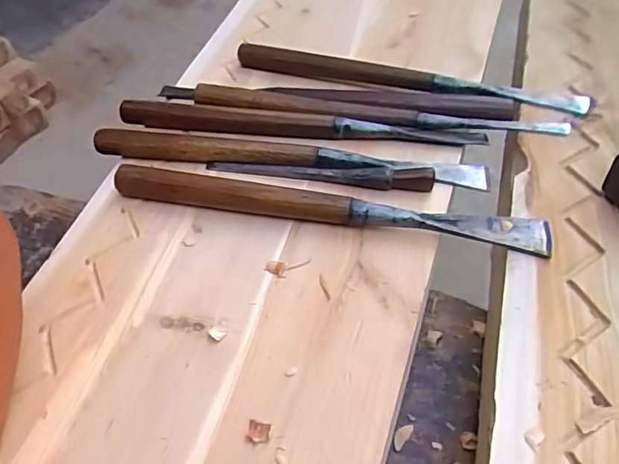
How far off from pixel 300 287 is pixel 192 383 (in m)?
0.073

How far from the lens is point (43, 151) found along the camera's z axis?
146.6 cm

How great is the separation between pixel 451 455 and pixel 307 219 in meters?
0.148

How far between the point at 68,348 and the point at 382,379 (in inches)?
6.05

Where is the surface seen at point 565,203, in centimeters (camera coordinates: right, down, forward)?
(14.6, -1.6, 30.5)

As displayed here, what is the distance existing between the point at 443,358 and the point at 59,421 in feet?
0.682

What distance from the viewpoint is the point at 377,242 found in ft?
0.990

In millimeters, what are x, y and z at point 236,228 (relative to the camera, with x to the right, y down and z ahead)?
(-43, -2, 316)

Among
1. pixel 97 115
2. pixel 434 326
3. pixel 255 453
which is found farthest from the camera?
pixel 97 115

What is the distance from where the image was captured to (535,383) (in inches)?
9.12

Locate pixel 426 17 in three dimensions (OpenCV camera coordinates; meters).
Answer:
(0.109, -0.199, 0.496)

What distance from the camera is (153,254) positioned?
302 mm

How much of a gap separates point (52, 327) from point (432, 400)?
20.7 centimetres

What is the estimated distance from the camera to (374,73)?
0.401m

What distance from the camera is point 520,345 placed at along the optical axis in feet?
0.804

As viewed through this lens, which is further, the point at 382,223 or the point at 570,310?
the point at 382,223

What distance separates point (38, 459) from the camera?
22.6cm

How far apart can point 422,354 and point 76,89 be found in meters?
1.615

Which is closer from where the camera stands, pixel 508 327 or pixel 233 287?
pixel 508 327

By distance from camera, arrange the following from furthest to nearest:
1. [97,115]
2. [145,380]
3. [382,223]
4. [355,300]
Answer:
[97,115] > [382,223] > [355,300] > [145,380]

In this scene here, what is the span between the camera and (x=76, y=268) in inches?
11.81

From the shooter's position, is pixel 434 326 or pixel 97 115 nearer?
pixel 434 326

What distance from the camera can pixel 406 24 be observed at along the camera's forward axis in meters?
0.497
